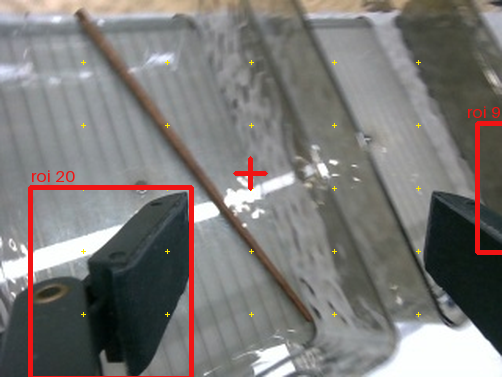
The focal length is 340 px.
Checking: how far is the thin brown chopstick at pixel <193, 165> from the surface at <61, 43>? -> 4.6 inches.
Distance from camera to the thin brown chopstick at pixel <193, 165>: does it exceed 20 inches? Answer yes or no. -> No.
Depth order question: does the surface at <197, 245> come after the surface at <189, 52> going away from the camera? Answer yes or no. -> No.
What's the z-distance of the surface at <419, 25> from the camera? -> 12.5 inches.
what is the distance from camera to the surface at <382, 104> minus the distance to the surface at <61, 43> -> 2.9 inches.
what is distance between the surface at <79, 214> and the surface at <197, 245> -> 2.7 inches.
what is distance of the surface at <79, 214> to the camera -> 7.9 inches.
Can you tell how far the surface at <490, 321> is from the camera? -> 2.8 inches.
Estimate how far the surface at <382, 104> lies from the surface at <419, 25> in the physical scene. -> 3.7 inches.
